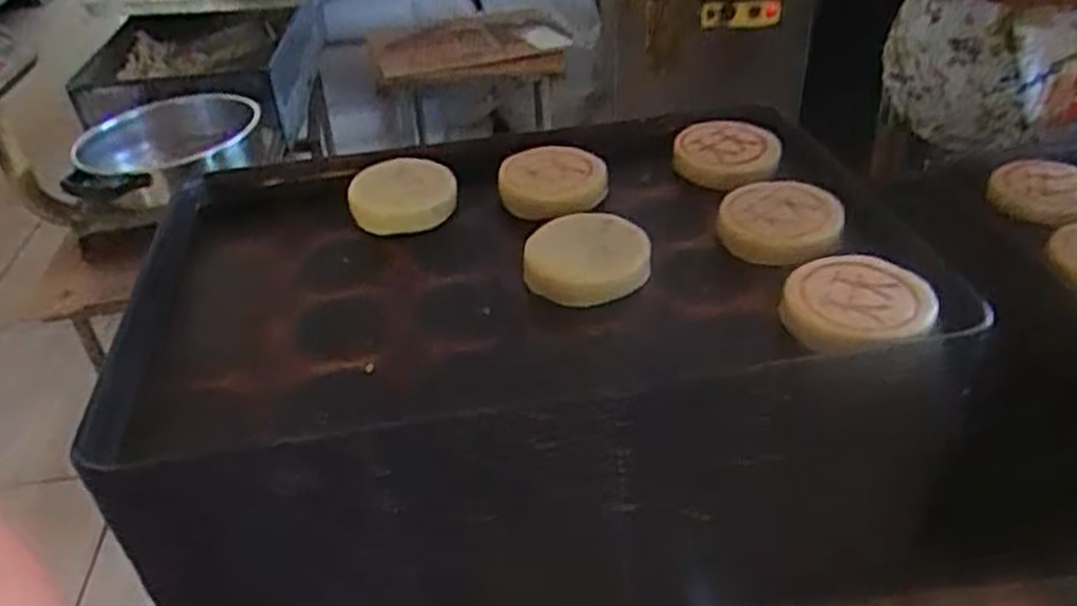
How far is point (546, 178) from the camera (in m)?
0.754
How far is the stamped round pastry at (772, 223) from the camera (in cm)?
68.5
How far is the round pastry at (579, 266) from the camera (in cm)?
66.6
